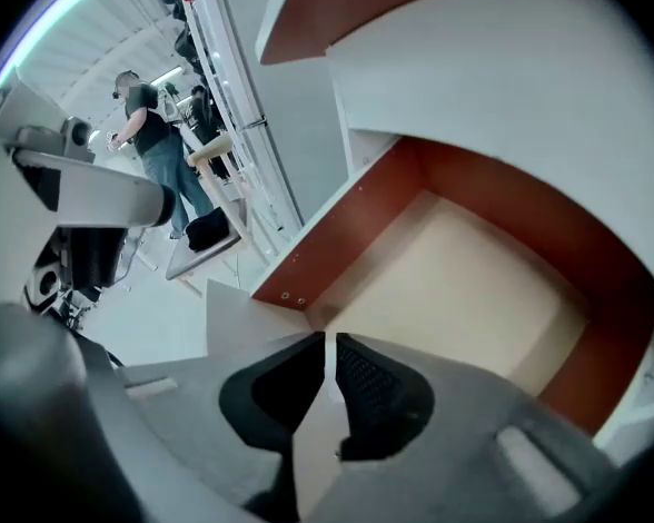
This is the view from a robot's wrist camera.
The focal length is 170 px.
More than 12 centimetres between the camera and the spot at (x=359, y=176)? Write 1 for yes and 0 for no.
1
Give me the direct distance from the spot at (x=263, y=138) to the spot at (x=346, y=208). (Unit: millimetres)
411 millimetres
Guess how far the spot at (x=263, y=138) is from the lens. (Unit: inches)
15.5 inches
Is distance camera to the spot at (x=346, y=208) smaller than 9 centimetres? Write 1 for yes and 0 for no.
0
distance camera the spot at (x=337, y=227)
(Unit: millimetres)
194 millimetres
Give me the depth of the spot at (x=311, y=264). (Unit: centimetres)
20.9 centimetres
